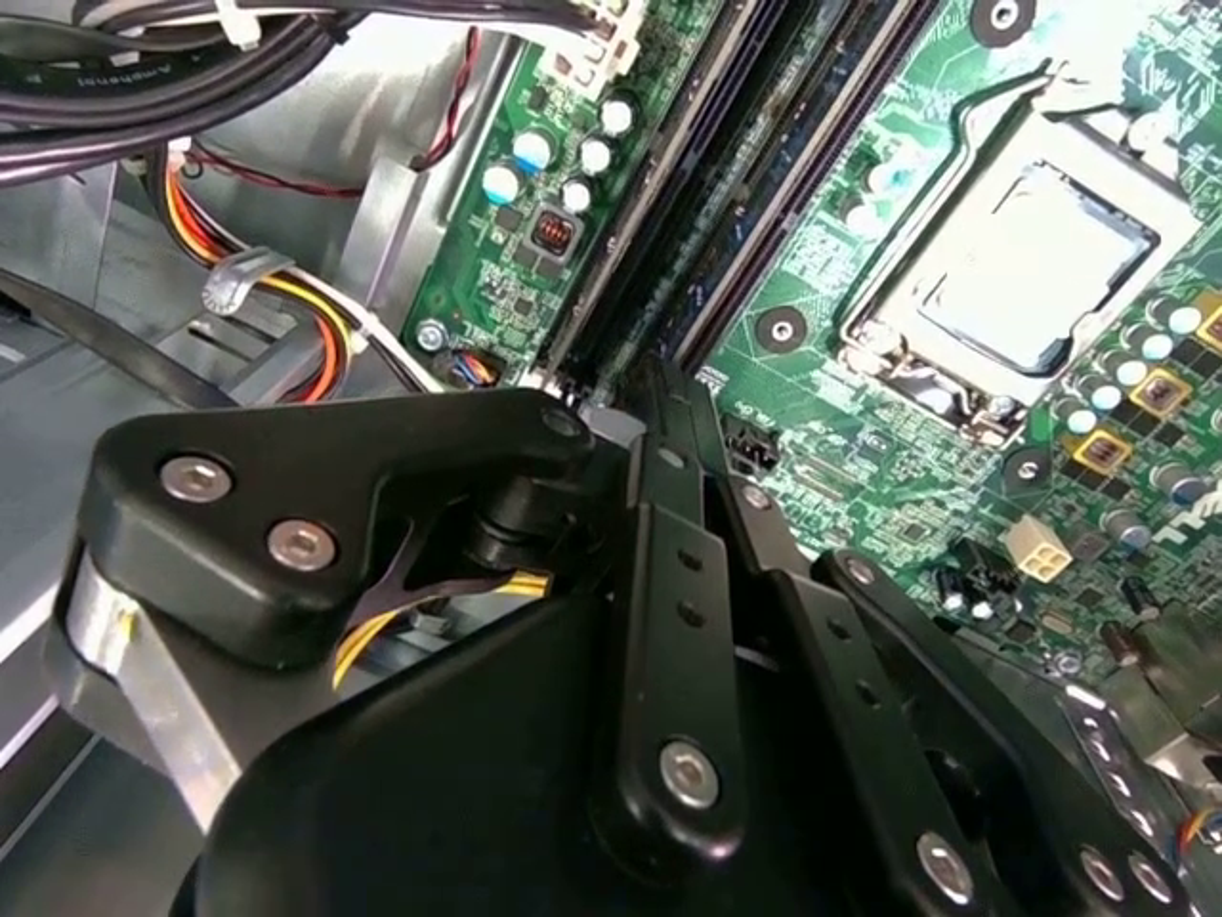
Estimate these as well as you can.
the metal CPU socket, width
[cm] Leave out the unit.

5.2

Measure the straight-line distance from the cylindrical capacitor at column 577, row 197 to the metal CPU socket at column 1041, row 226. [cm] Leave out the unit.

9.9

